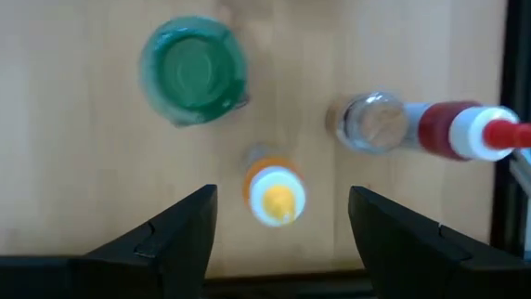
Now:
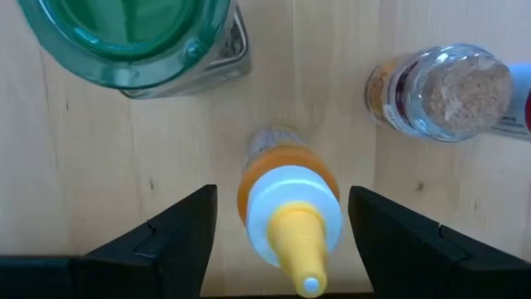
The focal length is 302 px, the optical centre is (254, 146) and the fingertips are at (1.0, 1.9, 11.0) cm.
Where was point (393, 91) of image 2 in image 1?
[341, 120]
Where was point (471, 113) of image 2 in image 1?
[385, 136]
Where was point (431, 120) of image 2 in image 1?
[363, 140]
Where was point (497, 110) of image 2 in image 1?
[400, 134]
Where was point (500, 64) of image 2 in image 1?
[401, 105]
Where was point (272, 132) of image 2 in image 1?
[261, 148]
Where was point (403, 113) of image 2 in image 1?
[347, 136]
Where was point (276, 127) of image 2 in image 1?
[263, 145]
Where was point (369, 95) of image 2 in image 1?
[327, 122]
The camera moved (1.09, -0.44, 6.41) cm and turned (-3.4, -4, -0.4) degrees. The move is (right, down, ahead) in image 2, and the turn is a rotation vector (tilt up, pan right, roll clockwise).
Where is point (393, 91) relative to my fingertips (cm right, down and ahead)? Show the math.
Same point in image 1: (341, 120)
Lens distortion: small
Corrected for the turn = (341, 120) rotated by (3.4, 4, 0.4) degrees = (365, 102)
Shift in x = 365 - 393 = -28 px
Pixels from centre = 365 - 254 = 111 px
Depth = (focal length * move right - pixels from centre * move ahead) / shift = (302 * 1.09 - 111 * 6.41) / (-28) = (329.18 - 711.51) / (-28) = -382.33 / (-28) = 13.7 cm
Right of the camera = (x - centre x) * depth / focal length = (393 - 254) * 13.7 / 302 = 6.3 cm
Down from the camera = (y - centre y) * depth / focal length = (91 - 146) * 13.7 / 302 = -2.5 cm
From the fingertips = (right, down, depth) - fingertips = (6.3, -2.5, 13.7) - (1.0, 1.9, 11.0) = (5.3, -4.4, 2.7) cm
If I closed now, would that point be between the fingertips? no
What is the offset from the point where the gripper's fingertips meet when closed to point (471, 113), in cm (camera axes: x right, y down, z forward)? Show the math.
Same point in image 1: (385, 136)
Lens distortion: small
Corrected for the turn = (385, 136) rotated by (3.4, 4, 0.4) degrees = (412, 118)
Shift in x = 412 - 471 = -59 px
Pixels from centre = 412 - 254 = 158 px
Depth = (focal length * move right - pixels from centre * move ahead) / shift = (302 * 1.09 - 158 * 6.41) / (-59) = (329.18 - 1012.78) / (-59) = -683.6 / (-59) = 11.6 cm
Right of the camera = (x - centre x) * depth / focal length = (471 - 254) * 11.6 / 302 = 8.3 cm
Down from the camera = (y - centre y) * depth / focal length = (113 - 146) * 11.6 / 302 = -1.3 cm
From the fingertips = (right, down, depth) - fingertips = (8.3, -1.3, 11.6) - (1.0, 1.9, 11.0) = (7.3, -3.2, 0.6) cm
If I closed now, would that point be between the fingertips? no
